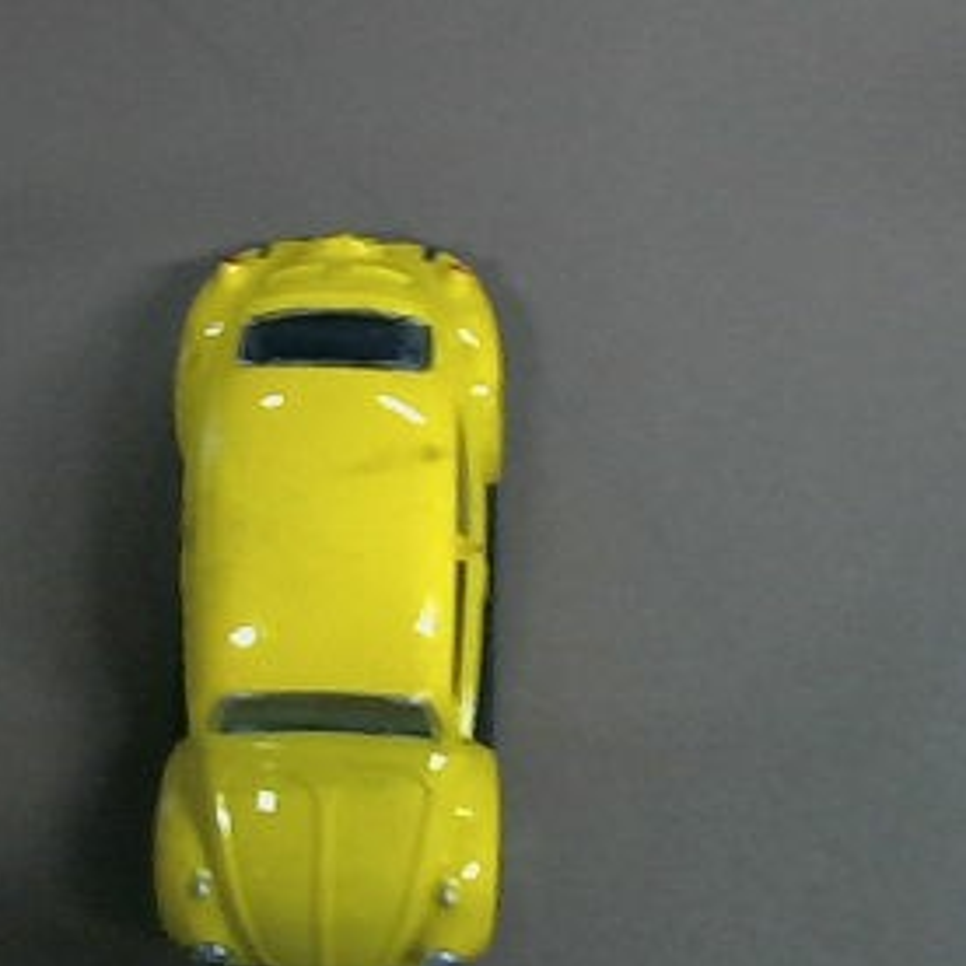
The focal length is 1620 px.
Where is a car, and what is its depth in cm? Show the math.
Pixel: (330, 778)
Endpoints: (185, 606), (489, 608)
Size in pixels = sqrt((489 - 185)**2 + (608 - 606)**2) = 304 px
True size ~ 4.1 cm
Depth = focal length * true size / size in pixels = 1620 * 4.1 / 304 = 21.8 cm
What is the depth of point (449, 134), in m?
0.246
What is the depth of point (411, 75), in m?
0.247
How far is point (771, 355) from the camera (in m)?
0.242
